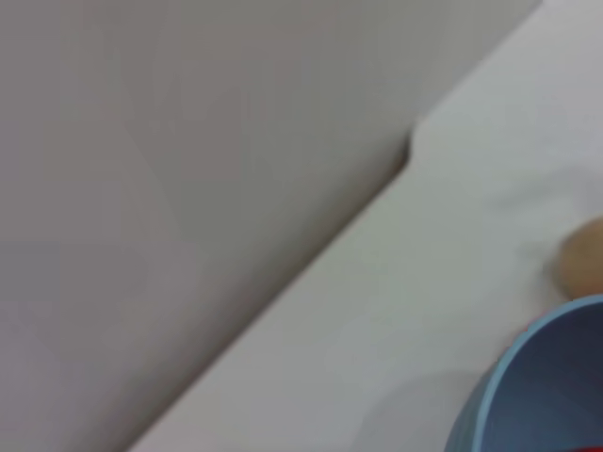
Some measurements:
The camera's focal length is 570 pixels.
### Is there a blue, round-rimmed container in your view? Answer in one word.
Yes

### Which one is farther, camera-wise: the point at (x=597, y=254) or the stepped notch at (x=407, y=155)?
the stepped notch at (x=407, y=155)

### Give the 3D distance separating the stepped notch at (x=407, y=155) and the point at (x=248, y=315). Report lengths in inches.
8.0in

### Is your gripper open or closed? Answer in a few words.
Can't tell from this view

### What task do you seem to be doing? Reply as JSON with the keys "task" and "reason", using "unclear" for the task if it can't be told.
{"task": "unclear", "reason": "No action on any object is plainly visible in this view"}

